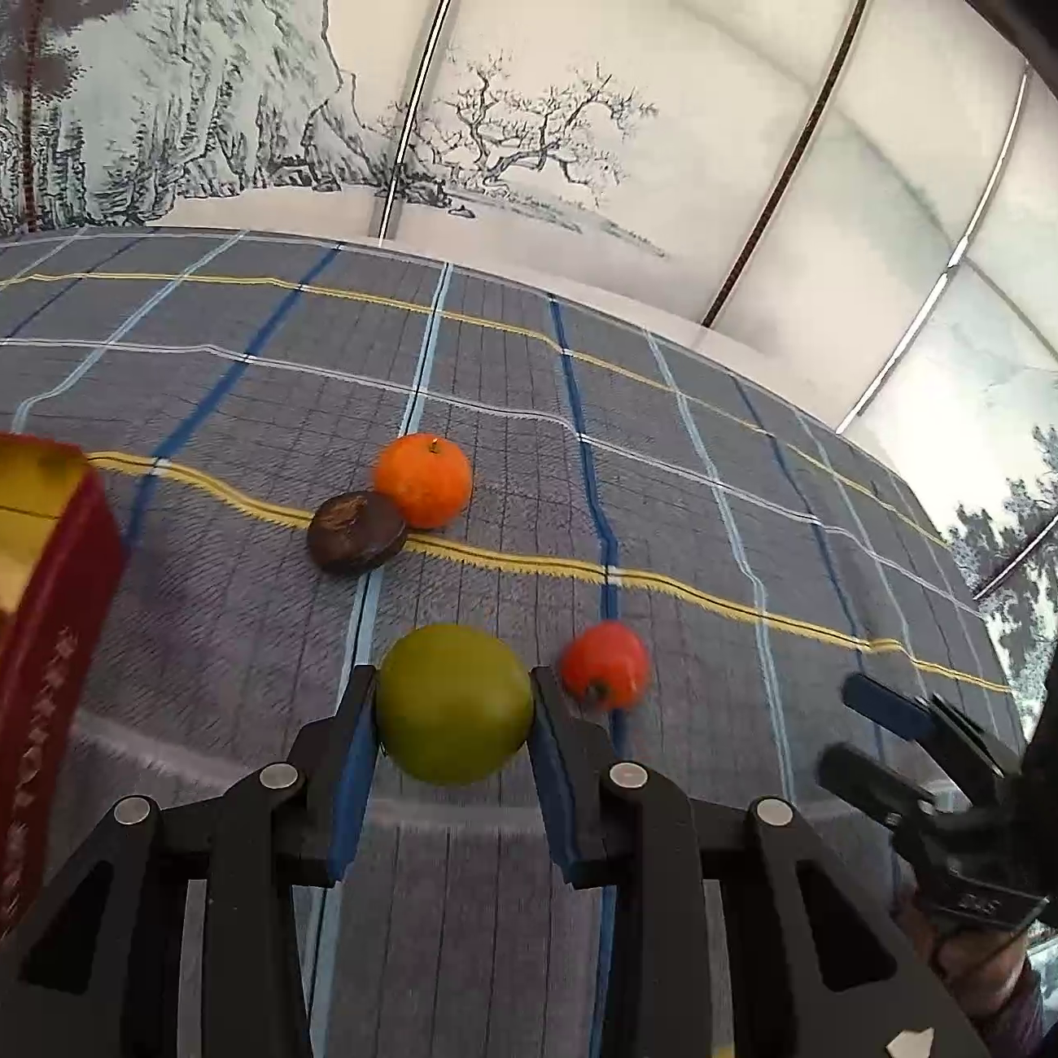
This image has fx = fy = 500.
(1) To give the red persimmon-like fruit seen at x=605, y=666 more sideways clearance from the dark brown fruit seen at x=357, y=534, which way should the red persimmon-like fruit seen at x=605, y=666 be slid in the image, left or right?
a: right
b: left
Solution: a
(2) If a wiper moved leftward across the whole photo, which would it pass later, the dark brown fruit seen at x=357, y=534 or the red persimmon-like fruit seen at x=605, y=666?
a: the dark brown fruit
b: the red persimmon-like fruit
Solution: a
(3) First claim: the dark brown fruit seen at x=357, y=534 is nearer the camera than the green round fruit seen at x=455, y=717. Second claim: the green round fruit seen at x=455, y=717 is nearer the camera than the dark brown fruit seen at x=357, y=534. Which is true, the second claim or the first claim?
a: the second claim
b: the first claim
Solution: a
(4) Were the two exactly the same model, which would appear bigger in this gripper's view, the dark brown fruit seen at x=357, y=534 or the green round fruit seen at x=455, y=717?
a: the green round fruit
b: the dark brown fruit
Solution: a
